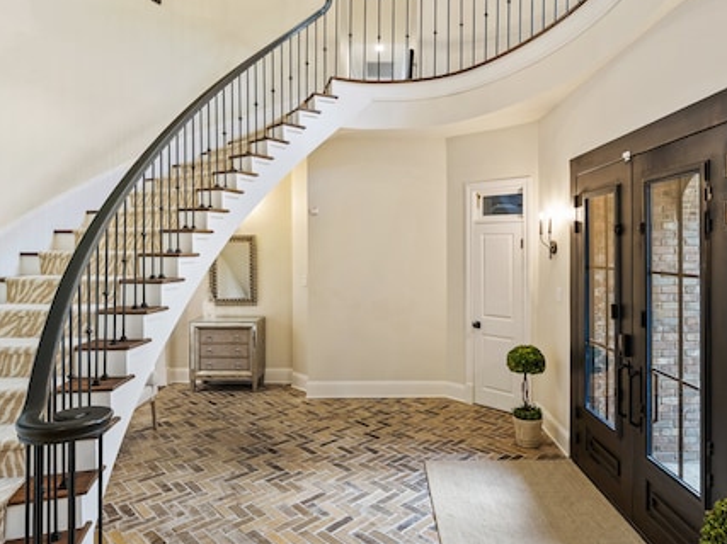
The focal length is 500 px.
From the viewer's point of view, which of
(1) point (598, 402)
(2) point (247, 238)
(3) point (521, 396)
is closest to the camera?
(1) point (598, 402)

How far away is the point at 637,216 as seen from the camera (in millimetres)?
2889

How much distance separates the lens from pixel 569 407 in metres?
4.04

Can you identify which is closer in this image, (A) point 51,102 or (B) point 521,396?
(A) point 51,102

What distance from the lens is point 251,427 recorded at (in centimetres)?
497

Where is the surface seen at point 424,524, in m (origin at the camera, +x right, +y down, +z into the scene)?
(0.39, 1.57, 3.19)

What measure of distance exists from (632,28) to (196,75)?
429cm

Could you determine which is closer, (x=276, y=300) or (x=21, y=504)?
(x=21, y=504)

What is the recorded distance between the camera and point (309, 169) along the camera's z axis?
18.6ft

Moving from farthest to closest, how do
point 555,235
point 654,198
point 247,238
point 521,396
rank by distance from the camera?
point 247,238 → point 521,396 → point 555,235 → point 654,198

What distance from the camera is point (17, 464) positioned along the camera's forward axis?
2.35 meters

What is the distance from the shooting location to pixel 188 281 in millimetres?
3372

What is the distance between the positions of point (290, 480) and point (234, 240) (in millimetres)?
3469

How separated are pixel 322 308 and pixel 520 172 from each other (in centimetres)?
265

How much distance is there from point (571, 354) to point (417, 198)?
2487mm

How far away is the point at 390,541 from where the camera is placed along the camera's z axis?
3031 mm

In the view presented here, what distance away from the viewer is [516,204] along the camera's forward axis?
5003 mm

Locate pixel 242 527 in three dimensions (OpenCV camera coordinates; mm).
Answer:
(-739, 1579, 3221)

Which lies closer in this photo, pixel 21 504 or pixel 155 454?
pixel 21 504

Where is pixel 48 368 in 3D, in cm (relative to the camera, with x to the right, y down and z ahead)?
(-111, 33, 184)

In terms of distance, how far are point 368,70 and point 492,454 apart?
5.11 meters

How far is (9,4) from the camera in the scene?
3.53 meters

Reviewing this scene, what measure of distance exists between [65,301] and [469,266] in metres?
4.15
